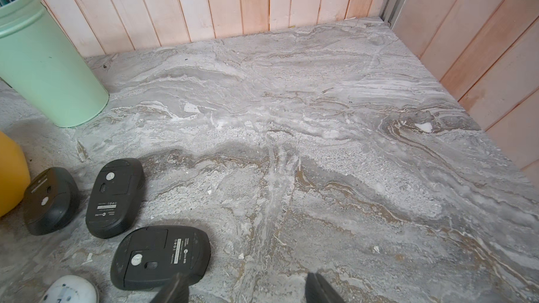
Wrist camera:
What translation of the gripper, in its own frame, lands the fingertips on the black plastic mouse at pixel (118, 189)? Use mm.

left: 161 mm, then down: 41 mm, then forward: 145 mm

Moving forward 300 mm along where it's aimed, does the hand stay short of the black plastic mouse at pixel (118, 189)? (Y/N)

N

